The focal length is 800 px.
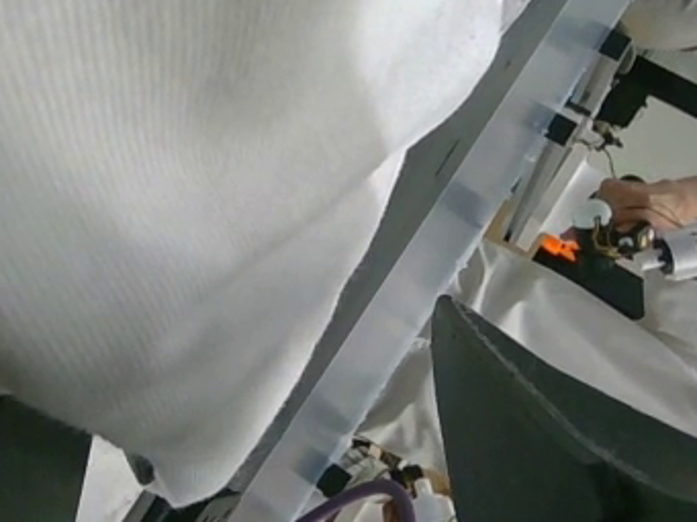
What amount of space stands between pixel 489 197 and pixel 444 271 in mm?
74

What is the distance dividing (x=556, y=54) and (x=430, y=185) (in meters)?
0.239

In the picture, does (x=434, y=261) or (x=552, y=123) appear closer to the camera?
(x=434, y=261)

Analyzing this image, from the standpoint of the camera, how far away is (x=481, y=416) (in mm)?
116

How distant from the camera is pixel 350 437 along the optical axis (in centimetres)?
79.1

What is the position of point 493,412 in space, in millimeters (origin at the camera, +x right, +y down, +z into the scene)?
(19, 20, 110)

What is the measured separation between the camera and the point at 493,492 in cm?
11.1

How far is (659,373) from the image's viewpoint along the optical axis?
4.021ft

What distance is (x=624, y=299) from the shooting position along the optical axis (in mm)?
1275

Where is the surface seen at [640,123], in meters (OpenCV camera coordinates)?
(1.530, -0.728, 4.353)

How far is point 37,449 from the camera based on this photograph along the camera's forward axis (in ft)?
0.356

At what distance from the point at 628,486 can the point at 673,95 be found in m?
4.510

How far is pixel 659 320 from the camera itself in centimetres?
122.7

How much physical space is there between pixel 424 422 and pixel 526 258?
31.3cm

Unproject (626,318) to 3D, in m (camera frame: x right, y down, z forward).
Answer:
(0.418, 0.085, 1.265)

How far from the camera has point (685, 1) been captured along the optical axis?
3024 mm

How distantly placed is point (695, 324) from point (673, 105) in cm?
335.3

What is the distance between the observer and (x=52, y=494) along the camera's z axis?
0.115 meters

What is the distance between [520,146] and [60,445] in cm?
61.8
